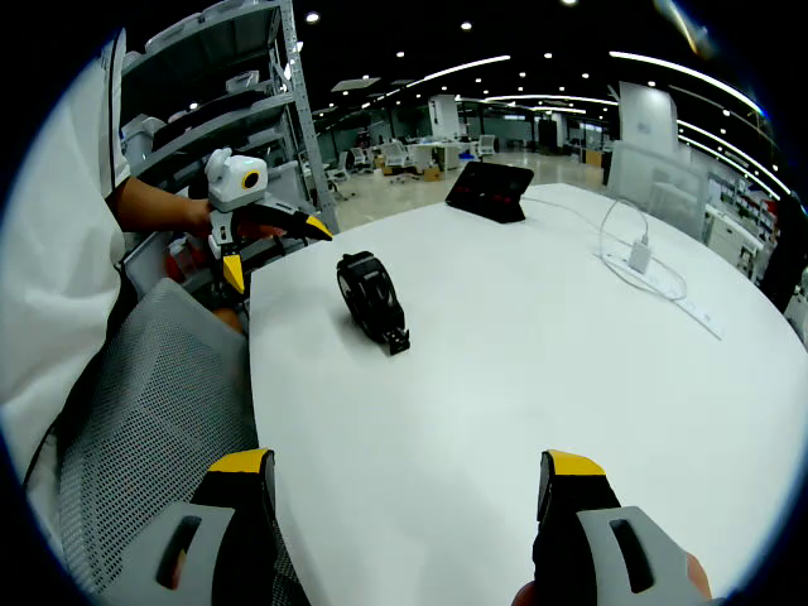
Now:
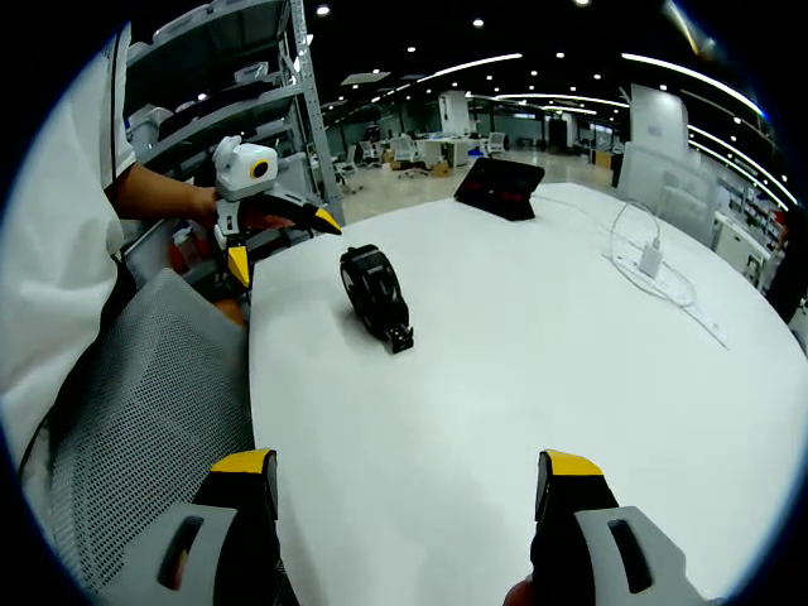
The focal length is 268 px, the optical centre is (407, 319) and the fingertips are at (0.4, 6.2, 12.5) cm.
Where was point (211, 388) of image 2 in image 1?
[213, 394]
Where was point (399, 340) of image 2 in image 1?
[396, 342]
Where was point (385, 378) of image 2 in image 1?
[383, 380]
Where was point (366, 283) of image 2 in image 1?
[363, 288]
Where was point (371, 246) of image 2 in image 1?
[366, 253]
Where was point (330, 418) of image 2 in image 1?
[330, 419]
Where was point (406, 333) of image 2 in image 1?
[403, 335]
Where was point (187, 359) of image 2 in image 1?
[189, 366]
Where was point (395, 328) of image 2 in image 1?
[392, 331]
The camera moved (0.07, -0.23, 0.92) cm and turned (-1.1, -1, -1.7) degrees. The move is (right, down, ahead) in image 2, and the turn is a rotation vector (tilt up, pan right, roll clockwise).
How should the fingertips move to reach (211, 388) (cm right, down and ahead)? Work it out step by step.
Match in image 1: (213, 394)
Lens distortion: too large to triangulate
Depth by eye ≈ 23.5 cm
Right of the camera ≈ -22.1 cm
Down from the camera ≈ 7.7 cm
From the fingertips = (right, down, depth) - fingertips = (-22.1, 7.7, 23.5) - (0.4, 6.2, 12.5) = (-22.5, 1.5, 11.0) cm
Would the fingertips close on that exact spot? no
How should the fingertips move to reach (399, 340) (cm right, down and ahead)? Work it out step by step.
Match in image 1: (396, 342)
Lens distortion: small
With the camera's turn undone = (396, 342) rotated by (1.1, 1, 1.7) degrees = (400, 337)
Disparity in y = 337 - 340 = -3 px, too small to triangulate
Depth by eye ≈ 26.6 cm
Right of the camera = (x - centre x) · depth / focal length = (399 - 407) · 26.6 / 268 = -0.8 cm
Down from the camera = (y - centre y) · depth / focal length = (340 - 319) · 26.6 / 268 = 2.1 cm
From the fingertips = (right, down, depth) - fingertips = (-0.8, 2.1, 26.6) - (0.4, 6.2, 12.5) = (-1.2, -4.1, 14.1) cm
Would the fingertips close on that exact spot? no
